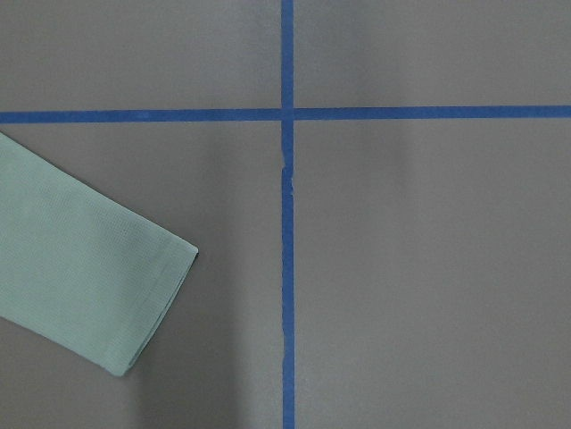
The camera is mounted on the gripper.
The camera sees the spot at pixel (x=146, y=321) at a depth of 35 centimetres.
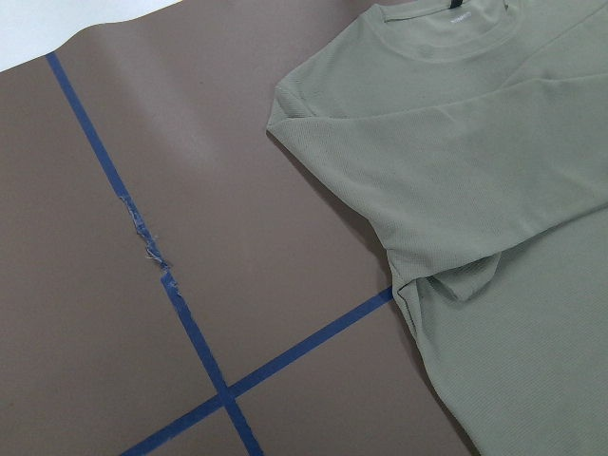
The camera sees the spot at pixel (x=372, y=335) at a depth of 37 centimetres.
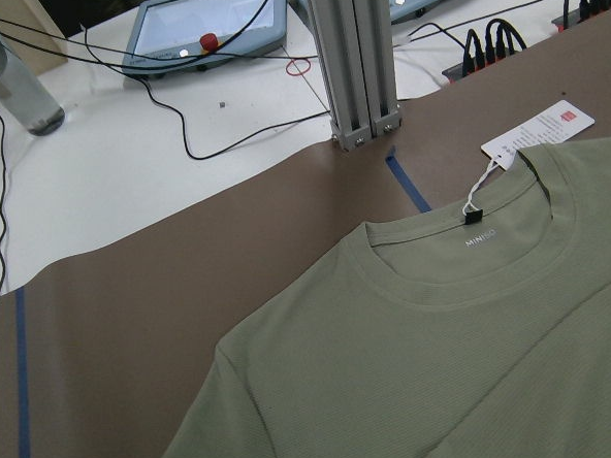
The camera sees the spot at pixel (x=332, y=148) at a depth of 50 centimetres.
